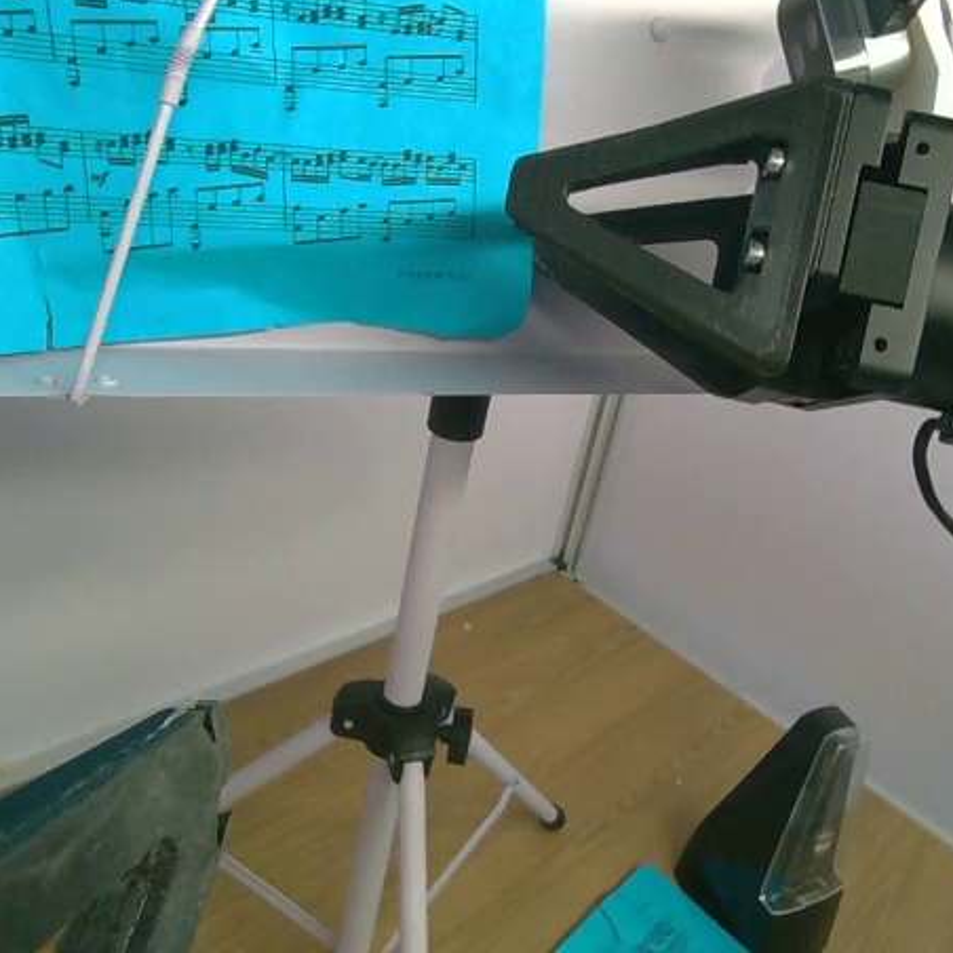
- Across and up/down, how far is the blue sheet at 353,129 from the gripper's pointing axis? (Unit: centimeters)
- Move the gripper 7.3 cm to the left and 5.4 cm up.
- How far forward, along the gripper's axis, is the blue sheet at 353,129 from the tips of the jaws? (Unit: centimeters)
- Looks like 18.5 cm.
